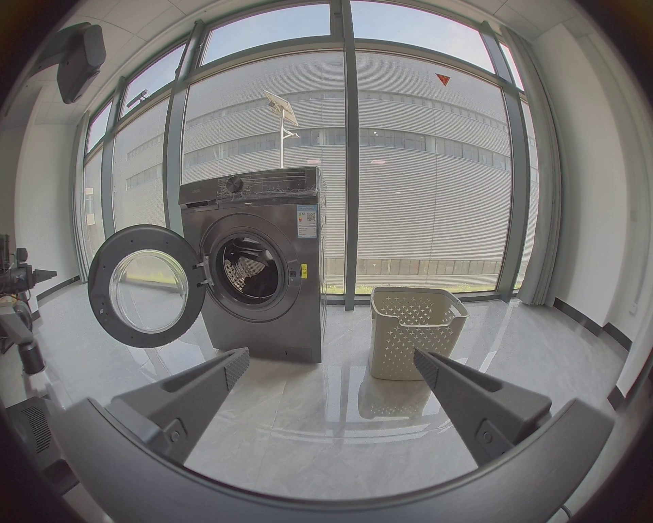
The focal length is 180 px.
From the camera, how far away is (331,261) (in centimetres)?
126.6

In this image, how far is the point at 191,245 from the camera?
0.625 meters

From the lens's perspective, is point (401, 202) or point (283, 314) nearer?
point (283, 314)

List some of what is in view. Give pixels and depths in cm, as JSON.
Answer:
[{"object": "machine", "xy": [263, 266], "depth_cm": 68.6}]

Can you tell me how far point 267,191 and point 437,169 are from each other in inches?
44.68

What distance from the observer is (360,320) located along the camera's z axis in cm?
111.1

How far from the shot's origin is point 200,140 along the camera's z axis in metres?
1.066

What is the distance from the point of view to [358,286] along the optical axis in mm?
1292

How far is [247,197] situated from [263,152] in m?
0.794

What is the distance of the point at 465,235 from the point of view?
114.1cm

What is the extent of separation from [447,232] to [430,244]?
0.167 meters

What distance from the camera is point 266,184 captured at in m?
0.540

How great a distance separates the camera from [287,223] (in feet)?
1.893

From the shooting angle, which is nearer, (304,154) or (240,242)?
(240,242)

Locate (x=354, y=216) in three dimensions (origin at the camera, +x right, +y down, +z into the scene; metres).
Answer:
(0.163, -0.270, 1.056)

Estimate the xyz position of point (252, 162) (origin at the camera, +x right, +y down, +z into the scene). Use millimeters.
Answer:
(-541, -704, 1114)

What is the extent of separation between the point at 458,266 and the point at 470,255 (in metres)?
0.135

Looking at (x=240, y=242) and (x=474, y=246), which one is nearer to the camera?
(x=240, y=242)
